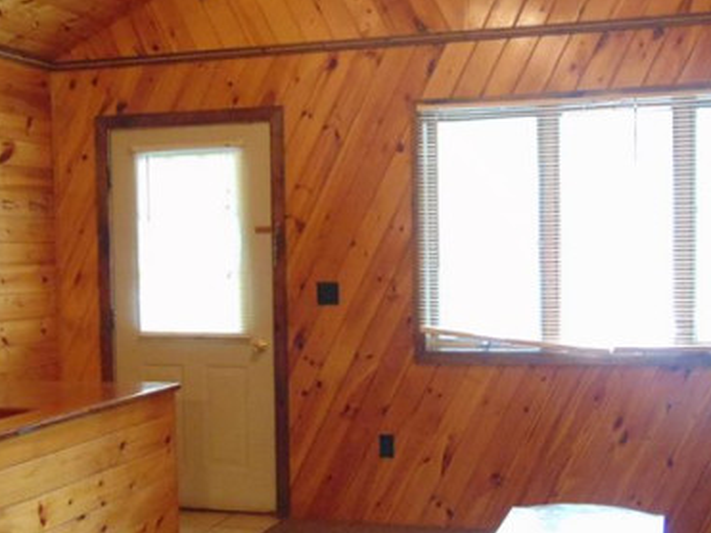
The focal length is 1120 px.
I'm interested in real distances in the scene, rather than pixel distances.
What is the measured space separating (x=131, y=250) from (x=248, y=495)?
141 cm

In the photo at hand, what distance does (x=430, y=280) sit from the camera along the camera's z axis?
5403 millimetres

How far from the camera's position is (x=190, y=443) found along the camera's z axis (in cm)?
571

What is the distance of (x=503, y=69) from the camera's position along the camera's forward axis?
5.30m

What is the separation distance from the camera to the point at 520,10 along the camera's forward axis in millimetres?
5274

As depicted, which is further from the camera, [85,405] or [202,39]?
[202,39]

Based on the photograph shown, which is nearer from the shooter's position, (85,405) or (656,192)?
(85,405)

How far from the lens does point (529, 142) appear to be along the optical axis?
17.3 feet

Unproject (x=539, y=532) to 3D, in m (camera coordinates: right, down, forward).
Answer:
(0.60, 0.87, 3.69)

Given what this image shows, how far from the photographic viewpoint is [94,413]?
4.00 meters

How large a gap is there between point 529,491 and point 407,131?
180 centimetres

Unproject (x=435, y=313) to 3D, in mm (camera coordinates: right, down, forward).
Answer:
(382, 228, 5396)

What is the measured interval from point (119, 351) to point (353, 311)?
50.6 inches

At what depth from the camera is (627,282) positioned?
16.9 feet

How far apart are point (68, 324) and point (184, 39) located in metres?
1.61

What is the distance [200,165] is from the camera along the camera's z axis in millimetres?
5688

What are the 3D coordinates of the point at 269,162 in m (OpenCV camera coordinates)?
(-0.43, -0.52, 5.57)

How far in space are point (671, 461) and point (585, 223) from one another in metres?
1.14

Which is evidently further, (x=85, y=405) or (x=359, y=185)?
(x=359, y=185)

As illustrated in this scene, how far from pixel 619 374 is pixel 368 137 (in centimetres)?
162

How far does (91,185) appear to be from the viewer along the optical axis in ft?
19.0
